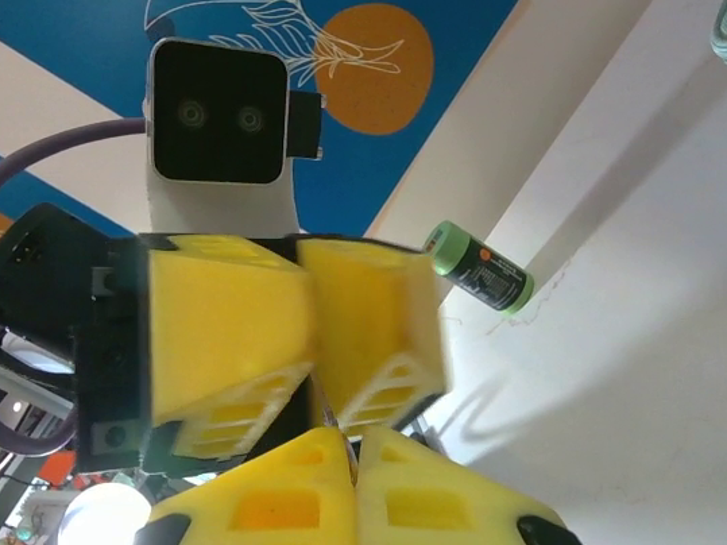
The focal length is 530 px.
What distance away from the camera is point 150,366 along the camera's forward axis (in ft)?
0.304

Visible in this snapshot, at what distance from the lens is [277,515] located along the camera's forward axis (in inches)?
2.88

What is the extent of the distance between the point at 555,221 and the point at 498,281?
106 mm

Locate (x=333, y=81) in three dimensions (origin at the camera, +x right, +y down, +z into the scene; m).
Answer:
(-0.038, -0.245, 0.676)

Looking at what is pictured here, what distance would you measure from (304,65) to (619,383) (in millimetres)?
516

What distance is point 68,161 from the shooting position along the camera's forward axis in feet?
2.148

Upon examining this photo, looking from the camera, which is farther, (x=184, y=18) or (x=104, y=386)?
(x=184, y=18)

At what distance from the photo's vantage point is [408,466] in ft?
0.254

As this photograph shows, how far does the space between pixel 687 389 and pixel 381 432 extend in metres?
0.308

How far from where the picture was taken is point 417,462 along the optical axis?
79mm

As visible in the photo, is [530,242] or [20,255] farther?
[530,242]

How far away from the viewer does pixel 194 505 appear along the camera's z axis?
66 mm

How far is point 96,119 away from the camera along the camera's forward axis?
652 millimetres

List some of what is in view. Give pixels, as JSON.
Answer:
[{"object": "key", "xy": [329, 417]}]

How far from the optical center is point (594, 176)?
1.808ft

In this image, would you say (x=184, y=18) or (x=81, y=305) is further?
(x=184, y=18)

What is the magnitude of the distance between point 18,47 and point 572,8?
2.291 feet

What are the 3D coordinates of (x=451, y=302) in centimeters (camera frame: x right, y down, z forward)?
(11.3, 3.9, 69.2)
